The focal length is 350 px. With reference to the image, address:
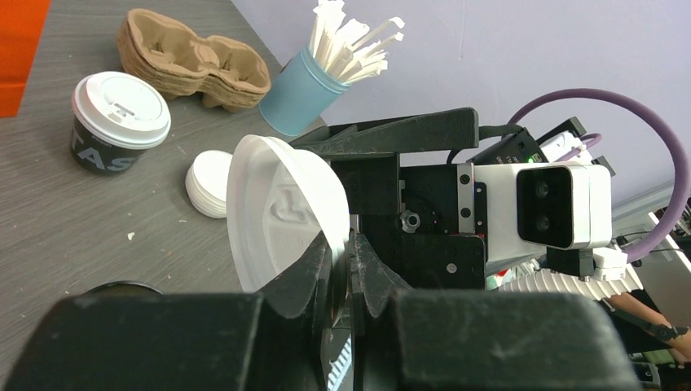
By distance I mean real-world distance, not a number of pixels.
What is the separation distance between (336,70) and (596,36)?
44.3 centimetres

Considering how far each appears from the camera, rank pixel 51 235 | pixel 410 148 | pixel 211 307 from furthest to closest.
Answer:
pixel 51 235
pixel 410 148
pixel 211 307

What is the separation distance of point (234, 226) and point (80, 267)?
0.909ft

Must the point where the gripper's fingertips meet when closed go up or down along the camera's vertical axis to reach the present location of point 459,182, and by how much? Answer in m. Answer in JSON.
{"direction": "up", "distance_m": 0.027}

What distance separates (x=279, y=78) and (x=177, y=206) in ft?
1.015

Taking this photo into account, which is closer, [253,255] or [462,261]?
[253,255]

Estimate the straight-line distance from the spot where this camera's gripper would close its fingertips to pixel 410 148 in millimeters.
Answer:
74

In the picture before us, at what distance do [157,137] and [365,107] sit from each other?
0.508 m

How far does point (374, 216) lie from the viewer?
0.233 meters

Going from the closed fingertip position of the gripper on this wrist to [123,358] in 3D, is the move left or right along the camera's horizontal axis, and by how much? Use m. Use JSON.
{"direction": "left", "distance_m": 0.017}

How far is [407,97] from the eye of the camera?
750 millimetres

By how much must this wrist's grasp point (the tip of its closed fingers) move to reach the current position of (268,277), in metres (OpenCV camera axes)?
(-0.034, 0.020, 0.020)

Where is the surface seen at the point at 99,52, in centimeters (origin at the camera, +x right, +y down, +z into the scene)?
(-34.2, -20.2, 48.3)

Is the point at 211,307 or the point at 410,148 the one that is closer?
the point at 211,307

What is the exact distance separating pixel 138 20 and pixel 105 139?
0.713ft

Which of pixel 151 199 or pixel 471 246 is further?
pixel 151 199

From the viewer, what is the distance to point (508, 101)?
680 mm

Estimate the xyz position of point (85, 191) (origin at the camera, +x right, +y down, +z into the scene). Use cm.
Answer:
(-28.8, -0.8, 38.6)

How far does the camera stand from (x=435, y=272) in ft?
0.698

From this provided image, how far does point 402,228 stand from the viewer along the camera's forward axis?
230mm

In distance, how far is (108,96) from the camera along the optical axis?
0.346m

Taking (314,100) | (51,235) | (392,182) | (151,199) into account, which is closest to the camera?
(392,182)

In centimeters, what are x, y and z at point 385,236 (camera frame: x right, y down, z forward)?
(2.6, 2.5, 22.9)

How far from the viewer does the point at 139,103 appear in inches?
14.43

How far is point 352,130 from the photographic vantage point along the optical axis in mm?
221

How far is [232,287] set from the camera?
45.4 centimetres

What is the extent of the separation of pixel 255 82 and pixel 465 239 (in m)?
0.491
